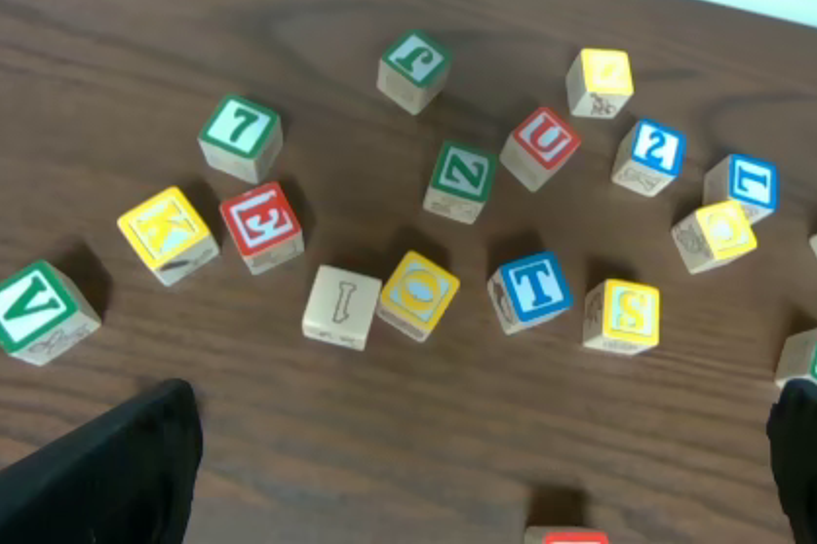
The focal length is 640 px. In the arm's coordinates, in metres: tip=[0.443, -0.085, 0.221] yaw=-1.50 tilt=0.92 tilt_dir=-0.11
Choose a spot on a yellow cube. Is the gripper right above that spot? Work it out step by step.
Yellow cube: at (418, 293)
Where the gripper would land: (366, 465)
Error right in the image ≈ 0.016 m
Error up in the image ≈ 0.074 m
Image right, in the arm's axes = (cos(yaw), sin(yaw)) = (cos(-1.50), sin(-1.50)) = (0.071, -0.997)
Image up, in the arm's axes = (-sin(yaw), cos(yaw)) = (0.997, 0.071)
Move = error right × image right + error up × image up = 0.016 × (0.071, -0.997) + 0.074 × (0.997, 0.071) = (0.075, -0.011) m
New position = tip + move = (0.443, -0.085) + (0.075, -0.011) = (0.518, -0.096) m
Distance to move = √(0.075² + (-0.011)²) = 0.076 m
Lined up (within 0.02 m)? 0.076 ≥ 0.02, so no
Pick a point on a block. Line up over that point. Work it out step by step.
Block: at (39, 318)
Where the gripper would land: (366, 465)
Error right in the image ≈ -0.142 m
Error up in the image ≈ 0.052 m
Image right, in the arm's axes = (cos(yaw), sin(yaw)) = (cos(-1.50), sin(-1.50)) = (0.071, -0.997)
Image up, in the arm's axes = (-sin(yaw), cos(yaw)) = (0.997, 0.071)
Move = error right × image right + error up × image up = -0.142 × (0.071, -0.997) + 0.052 × (0.997, 0.071) = (0.042, 0.145) m
New position = tip + move = (0.443, -0.085) + (0.042, 0.145) = (0.485, 0.060) m
Distance to move = √(0.042² + 0.145²) = 0.151 m
Lined up before the move (within 0.02 m)? 0.151 ≥ 0.02, so no
